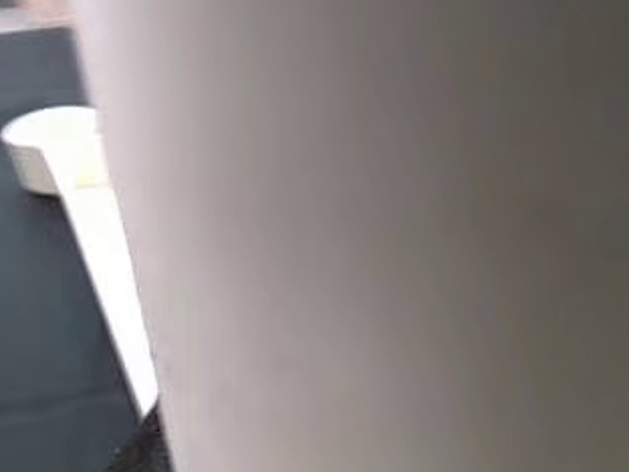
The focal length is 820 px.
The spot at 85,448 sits 30.8 cm from the camera.
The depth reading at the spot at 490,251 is 4.8 cm.
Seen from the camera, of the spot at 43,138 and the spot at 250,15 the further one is the spot at 43,138.
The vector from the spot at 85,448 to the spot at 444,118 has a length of 29.1 cm.
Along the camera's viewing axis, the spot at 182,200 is 5.4 cm out.
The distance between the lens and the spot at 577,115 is 4.4 cm.
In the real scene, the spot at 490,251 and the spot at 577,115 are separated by 0.9 cm, point to point.
